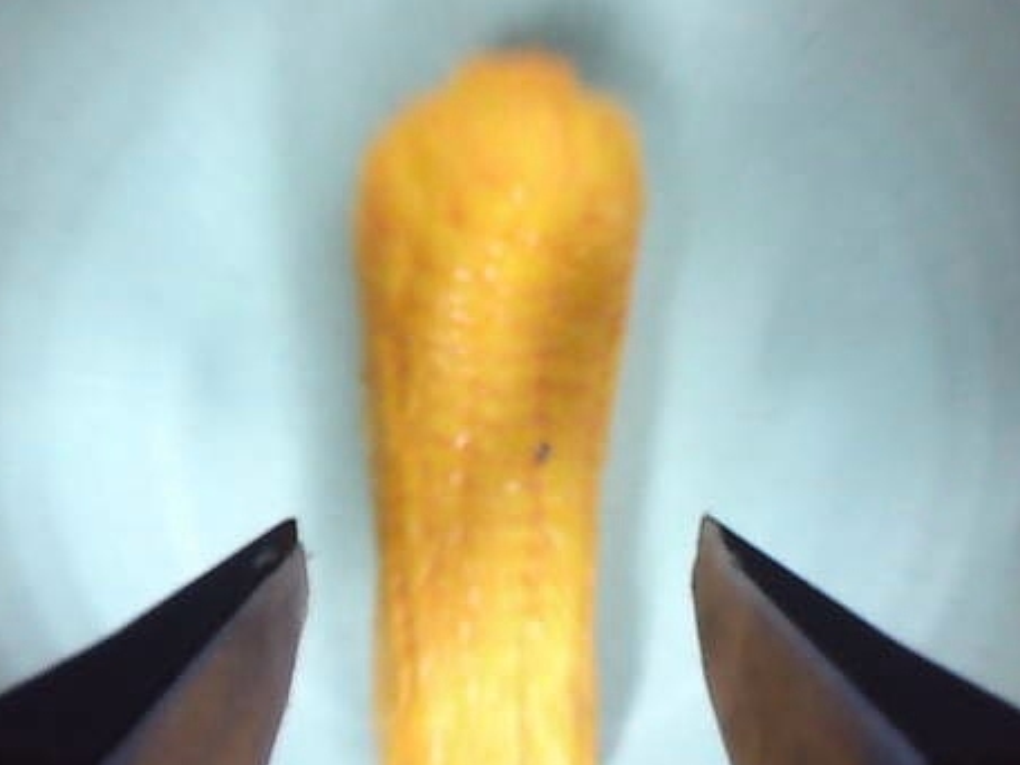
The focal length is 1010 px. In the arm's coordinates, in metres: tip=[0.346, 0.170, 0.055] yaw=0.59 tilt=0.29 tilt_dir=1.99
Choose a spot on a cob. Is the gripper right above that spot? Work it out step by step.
Cob: at (497, 488)
Going straight down, the gripper lands at: (500, 534)
Error right in the image ≈ -0.001 m
Error up in the image ≈ 0.006 m
Image right, in the arm's axes = (cos(yaw), sin(yaw)) = (cos(0.59), sin(0.59)) = (0.831, 0.556)
Image up, in the arm's axes = (-sin(yaw), cos(yaw)) = (-0.556, 0.831)
Move = error right × image right + error up × image up = -0.001 × (0.831, 0.556) + 0.006 × (-0.556, 0.831) = (-0.004, 0.004) m
Goal = tip + move = (0.346, 0.170) + (-0.004, 0.004) = (0.342, 0.174) m
Distance to move = √((-0.004)² + 0.004²) = 0.006 m
Lined up (within 0.02 m)? 0.006 < 0.02, so yes
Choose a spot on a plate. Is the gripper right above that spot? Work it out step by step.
Plate: at (36, 312)
Going straight down, the gripper lands at: (500, 534)
Error right in the image ≈ -0.073 m
Error up in the image ≈ 0.029 m
Image right, in the arm's axes = (cos(yaw), sin(yaw)) = (cos(0.59), sin(0.59)) = (0.831, 0.556)
Image up, in the arm's axes = (-sin(yaw), cos(yaw)) = (-0.556, 0.831)
Move = error right × image right + error up × image up = -0.073 × (0.831, 0.556) + 0.029 × (-0.556, 0.831) = (-0.077, -0.016) m
Goal = tip + move = (0.346, 0.170) + (-0.077, -0.016) = (0.269, 0.154) m
Distance to move = √((-0.077)² + (-0.016)²) = 0.079 m
Lined up (within 0.02 m)? 0.079 ≥ 0.02, so no
